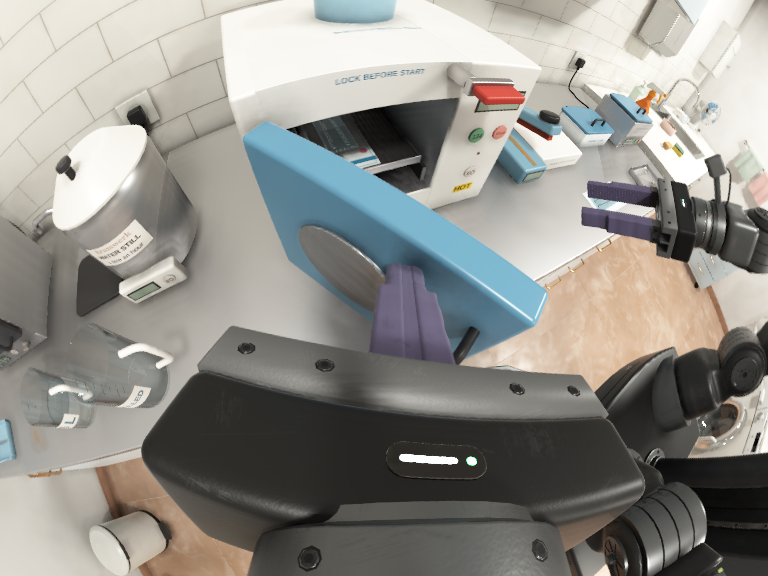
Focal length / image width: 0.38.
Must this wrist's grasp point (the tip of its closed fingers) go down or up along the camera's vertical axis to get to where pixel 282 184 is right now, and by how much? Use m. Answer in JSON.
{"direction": "up", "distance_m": 0.077}

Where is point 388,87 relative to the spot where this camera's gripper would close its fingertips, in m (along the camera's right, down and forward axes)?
(-0.007, -0.186, 0.046)

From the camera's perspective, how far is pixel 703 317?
1.566 m

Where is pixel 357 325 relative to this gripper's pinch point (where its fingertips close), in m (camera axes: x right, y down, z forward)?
(-0.049, 0.057, 0.224)

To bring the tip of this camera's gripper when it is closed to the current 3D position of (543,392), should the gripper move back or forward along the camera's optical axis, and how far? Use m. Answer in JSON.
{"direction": "back", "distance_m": 0.117}

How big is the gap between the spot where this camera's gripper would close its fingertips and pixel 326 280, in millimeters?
171

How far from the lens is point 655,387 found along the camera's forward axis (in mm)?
365

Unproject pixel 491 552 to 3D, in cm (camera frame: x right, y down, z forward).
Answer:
(1.4, 3.4, 2.5)

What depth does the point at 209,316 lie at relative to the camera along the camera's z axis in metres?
0.391

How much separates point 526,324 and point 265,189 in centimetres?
23.3

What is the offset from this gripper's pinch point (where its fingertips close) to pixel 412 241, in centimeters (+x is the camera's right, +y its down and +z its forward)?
(0.5, -2.3, -2.0)

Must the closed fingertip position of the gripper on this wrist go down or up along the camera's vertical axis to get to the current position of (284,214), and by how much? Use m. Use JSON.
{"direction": "up", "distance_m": 0.065}

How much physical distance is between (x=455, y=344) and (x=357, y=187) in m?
0.153

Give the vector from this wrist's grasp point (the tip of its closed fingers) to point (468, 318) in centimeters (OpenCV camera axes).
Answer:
(4.6, 2.5, 0.8)

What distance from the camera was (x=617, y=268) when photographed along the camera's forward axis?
1602 mm

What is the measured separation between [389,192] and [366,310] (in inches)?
7.03

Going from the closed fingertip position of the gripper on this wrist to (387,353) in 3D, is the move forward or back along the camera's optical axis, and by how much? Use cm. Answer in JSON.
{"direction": "back", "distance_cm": 9.2}

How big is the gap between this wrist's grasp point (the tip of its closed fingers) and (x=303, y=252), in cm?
16.2

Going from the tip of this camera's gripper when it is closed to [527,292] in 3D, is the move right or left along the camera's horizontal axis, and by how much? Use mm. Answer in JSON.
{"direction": "right", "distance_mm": 72}

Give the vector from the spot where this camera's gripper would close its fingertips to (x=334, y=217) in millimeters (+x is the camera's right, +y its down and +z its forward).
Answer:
(-46, -46, 14)
